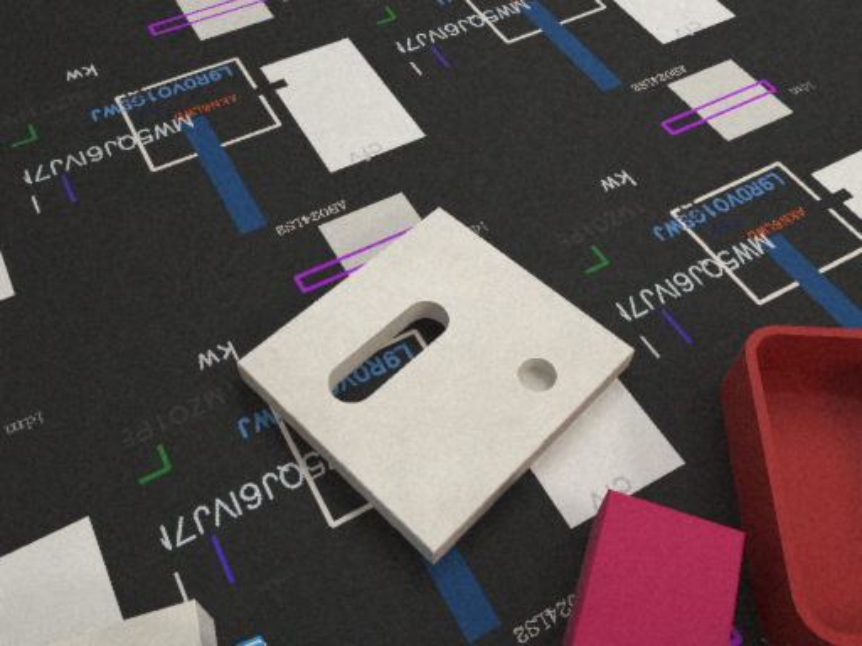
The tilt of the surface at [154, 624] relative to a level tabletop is 0 degrees.
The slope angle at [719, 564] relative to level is 0 degrees.
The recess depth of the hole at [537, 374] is 0.6 centimetres.
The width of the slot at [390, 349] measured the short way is 1.8 centimetres.
